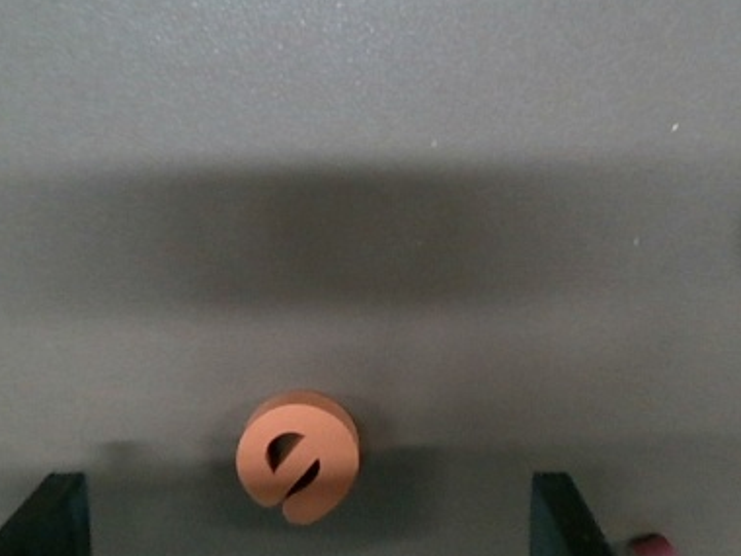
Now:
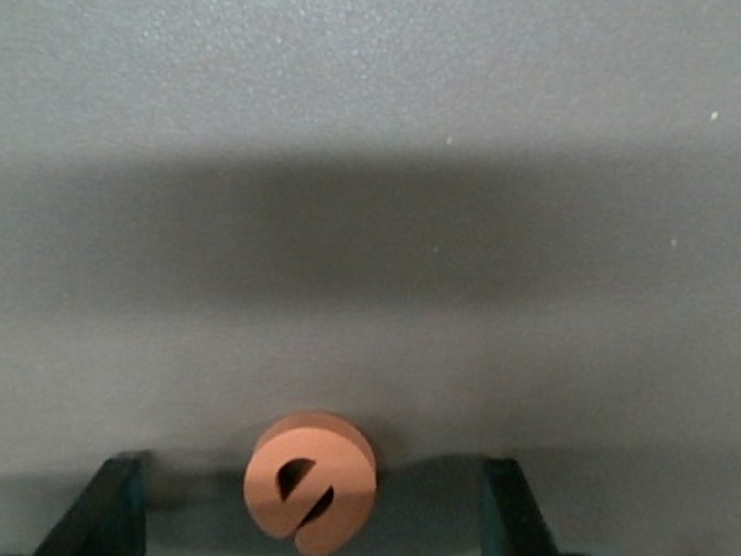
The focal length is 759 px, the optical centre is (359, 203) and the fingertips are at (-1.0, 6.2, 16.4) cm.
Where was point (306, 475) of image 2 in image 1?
[294, 448]
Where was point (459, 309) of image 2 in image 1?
[440, 300]
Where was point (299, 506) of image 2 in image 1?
[287, 476]
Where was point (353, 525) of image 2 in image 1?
[337, 496]
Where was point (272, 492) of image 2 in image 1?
[262, 462]
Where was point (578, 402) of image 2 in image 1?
[547, 388]
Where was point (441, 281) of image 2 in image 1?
[424, 274]
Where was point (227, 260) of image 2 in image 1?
[226, 249]
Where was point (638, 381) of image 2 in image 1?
[603, 369]
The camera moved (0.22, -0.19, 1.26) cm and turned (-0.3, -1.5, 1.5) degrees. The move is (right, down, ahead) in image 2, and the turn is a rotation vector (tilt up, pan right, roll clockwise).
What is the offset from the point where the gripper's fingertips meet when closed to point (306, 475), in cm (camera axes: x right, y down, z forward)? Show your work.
Match in image 1: (294, 448)
Lens distortion: small
With the camera's turn undone = (294, 448) rotated by (0.3, 1.5, -1.5) degrees = (320, 445)
Shift in y = 445 - 475 = -30 px
Pixels from centre = 445 - 203 = 242 px
Depth = (focal length * move down - pixels from centre * move ahead) / shift = (759 * (-0.19) - 242 * 1.26) / (-30) = (-144.21 - 304.92) / (-30) = -449.13 / (-30) = 15.0 cm
Right of the camera = (x - centre x) * depth / focal length = (306 - 359) * 15.0 / 759 = -1.0 cm
Down from the camera = (y - centre y) * depth / focal length = (475 - 203) * 15.0 / 759 = 5.4 cm
Offset = (right, down, depth) - fingertips = (-1.0, 5.4, 15.0) - (-1.0, 6.2, 16.4) = (0.0, -0.8, -1.4) cm
Between the fingers? yes
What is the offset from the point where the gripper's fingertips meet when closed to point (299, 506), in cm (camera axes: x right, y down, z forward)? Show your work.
Match in image 1: (287, 476)
Lens distortion: small
With the camera's turn undone = (287, 476) rotated by (0.3, 1.5, -1.5) degrees = (314, 472)
Shift in y = 472 - 506 = -34 px
Pixels from centre = 472 - 203 = 269 px
Depth = (focal length * move down - pixels from centre * move ahead) / shift = (759 * (-0.19) - 269 * 1.26) / (-34) = (-144.21 - 338.94) / (-34) = -483.15 / (-34) = 14.2 cm
Right of the camera = (x - centre x) * depth / focal length = (299 - 359) * 14.2 / 759 = -1.1 cm
Down from the camera = (y - centre y) * depth / focal length = (506 - 203) * 14.2 / 759 = 5.7 cm
Offset = (right, down, depth) - fingertips = (-1.1, 5.7, 14.2) - (-1.0, 6.2, 16.4) = (-0.1, -0.5, -2.2) cm
Between the fingers? yes
